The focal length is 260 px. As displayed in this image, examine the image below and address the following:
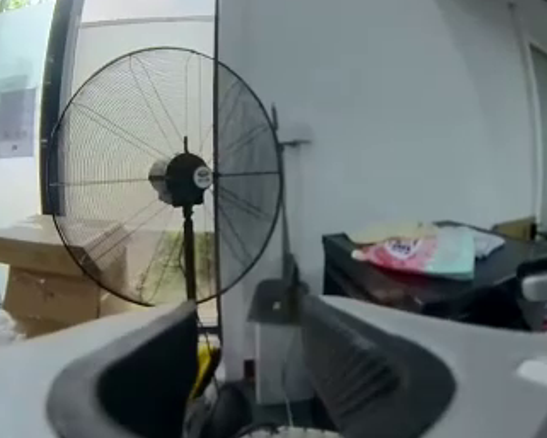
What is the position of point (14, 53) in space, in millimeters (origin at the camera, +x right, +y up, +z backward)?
(-1598, 971, -903)

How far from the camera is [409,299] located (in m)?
0.479

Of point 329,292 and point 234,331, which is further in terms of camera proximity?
point 234,331

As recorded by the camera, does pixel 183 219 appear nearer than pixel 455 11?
Yes

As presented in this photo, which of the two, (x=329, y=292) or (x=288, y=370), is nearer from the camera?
(x=329, y=292)

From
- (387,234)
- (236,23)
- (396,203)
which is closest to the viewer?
(387,234)

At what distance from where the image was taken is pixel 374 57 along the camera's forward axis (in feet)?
3.550

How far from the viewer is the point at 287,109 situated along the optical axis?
41.04 inches

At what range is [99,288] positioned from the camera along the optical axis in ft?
2.823

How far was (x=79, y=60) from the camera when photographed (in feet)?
3.439

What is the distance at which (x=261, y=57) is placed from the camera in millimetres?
970

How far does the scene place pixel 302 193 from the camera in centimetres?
112.8

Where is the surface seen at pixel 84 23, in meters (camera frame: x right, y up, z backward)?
(-1.117, 1.145, -1.001)

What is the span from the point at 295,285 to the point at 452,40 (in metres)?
1.651

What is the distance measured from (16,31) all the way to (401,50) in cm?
234.7

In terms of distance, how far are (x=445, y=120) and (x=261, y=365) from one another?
1.522m

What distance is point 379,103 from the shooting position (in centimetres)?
113.0

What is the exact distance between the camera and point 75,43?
1.013 meters

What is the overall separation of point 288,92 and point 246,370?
134.8 cm

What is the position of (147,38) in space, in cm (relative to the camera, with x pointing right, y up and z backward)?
(-70.1, 101.2, -111.5)

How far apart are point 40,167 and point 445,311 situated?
182.8cm

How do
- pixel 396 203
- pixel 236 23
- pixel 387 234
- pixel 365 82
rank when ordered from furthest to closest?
pixel 396 203 > pixel 365 82 > pixel 236 23 > pixel 387 234

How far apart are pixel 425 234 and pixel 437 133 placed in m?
0.818
